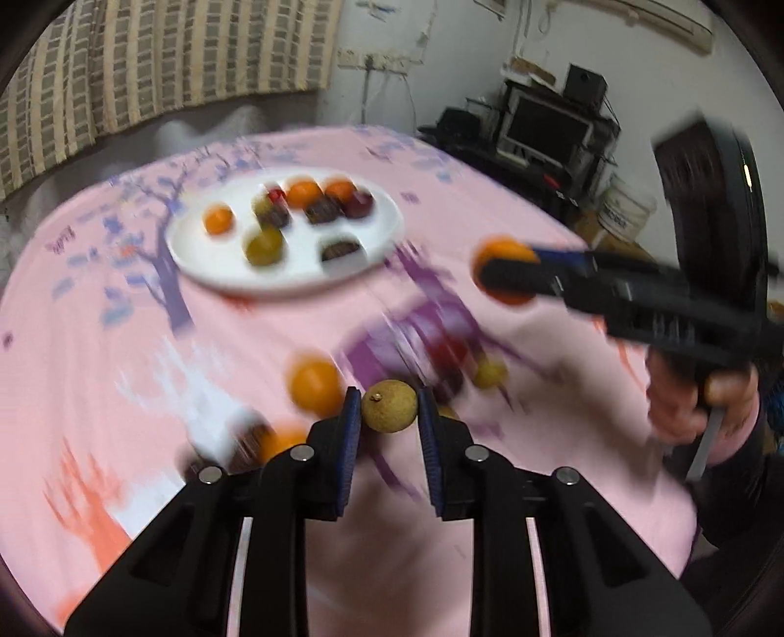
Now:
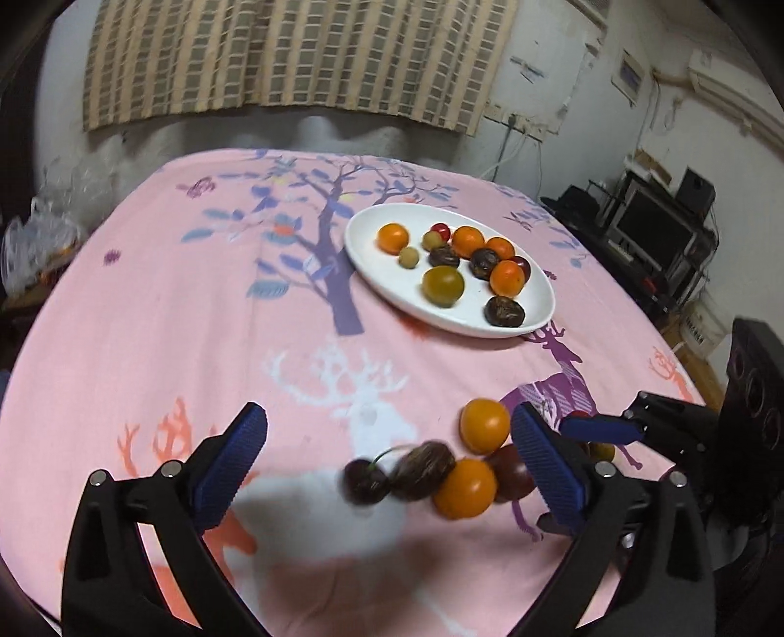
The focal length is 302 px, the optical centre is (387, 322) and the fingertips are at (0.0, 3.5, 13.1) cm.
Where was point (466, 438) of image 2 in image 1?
[294, 399]
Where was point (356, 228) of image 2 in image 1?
[184, 223]
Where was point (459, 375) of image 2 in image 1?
[292, 335]
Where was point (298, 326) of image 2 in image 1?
[140, 339]
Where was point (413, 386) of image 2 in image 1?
[242, 362]
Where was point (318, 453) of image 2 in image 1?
[163, 451]
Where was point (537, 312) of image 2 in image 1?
[376, 240]
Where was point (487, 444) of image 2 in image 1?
[305, 400]
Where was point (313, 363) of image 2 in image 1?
[153, 369]
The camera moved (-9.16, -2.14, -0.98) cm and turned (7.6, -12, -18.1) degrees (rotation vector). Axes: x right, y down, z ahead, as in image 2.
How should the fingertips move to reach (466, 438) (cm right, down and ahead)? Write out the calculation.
Match in image 1: (294, 399)
Lens distortion: too large to triangulate
Depth ≈ 18.9 cm
Right of the camera ≈ 5.3 cm
Down from the camera ≈ 7.9 cm
From the fingertips = (right, down, depth) − fingertips = (5.3, 7.9, 18.9) − (0.0, 3.5, 13.1) = (5.3, 4.4, 5.8) cm
Is that point where the fingertips would close? no
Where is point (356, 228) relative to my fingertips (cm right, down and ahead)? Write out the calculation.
Match in image 1: (184, 223)
Lens distortion: too large to triangulate
Depth ≈ 33.5 cm
Right of the camera ≈ -3.6 cm
Down from the camera ≈ -10.9 cm
From the fingertips = (right, down, depth) − fingertips = (-3.6, -10.9, 33.5) − (0.0, 3.5, 13.1) = (-3.6, -14.4, 20.4) cm
Is that point where the fingertips would close? no
